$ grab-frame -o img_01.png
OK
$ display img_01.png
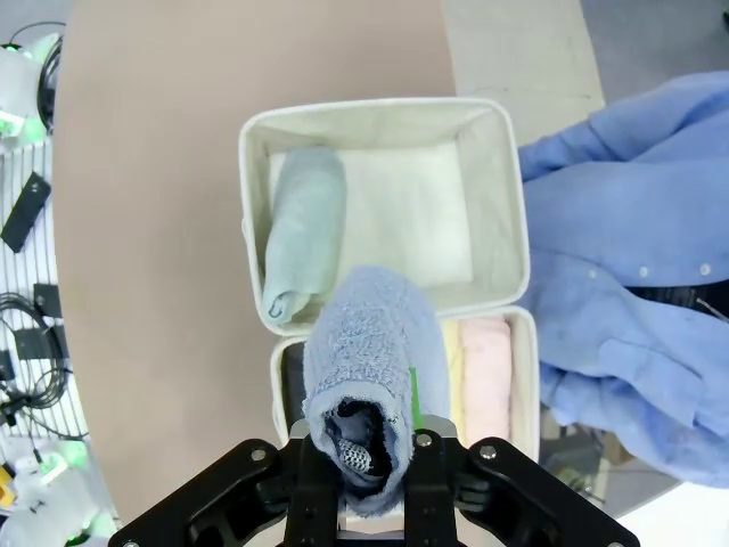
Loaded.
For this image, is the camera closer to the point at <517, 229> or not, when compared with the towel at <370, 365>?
nope
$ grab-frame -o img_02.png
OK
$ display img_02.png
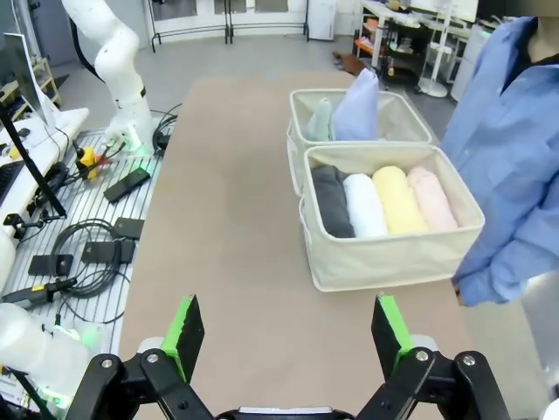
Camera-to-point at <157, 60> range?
about 3313 mm
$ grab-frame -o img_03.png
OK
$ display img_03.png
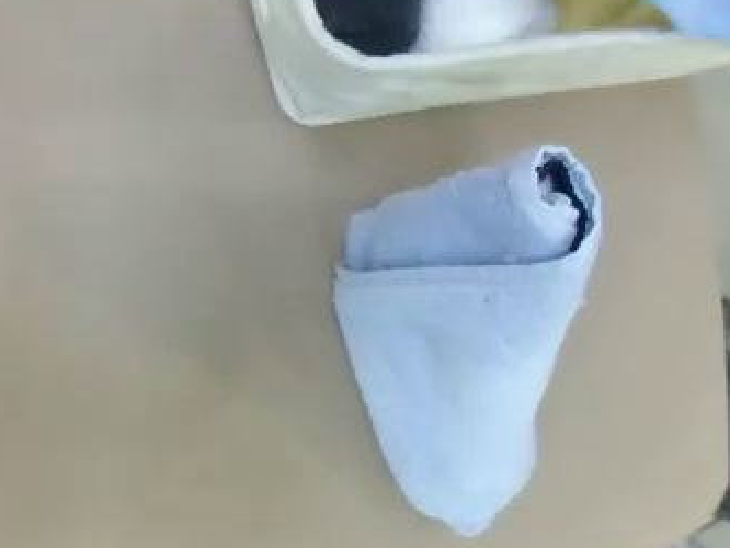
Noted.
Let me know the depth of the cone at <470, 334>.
about 330 mm
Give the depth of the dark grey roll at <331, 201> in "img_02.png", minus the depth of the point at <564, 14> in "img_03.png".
162 mm
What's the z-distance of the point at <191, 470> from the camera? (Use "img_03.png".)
about 434 mm
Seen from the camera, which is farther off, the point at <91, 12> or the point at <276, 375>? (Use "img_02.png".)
the point at <91, 12>
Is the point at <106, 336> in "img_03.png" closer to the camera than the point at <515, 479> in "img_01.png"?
nope
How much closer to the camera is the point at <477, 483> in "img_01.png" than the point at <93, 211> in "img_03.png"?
321 mm
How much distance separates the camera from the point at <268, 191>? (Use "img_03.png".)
about 431 mm
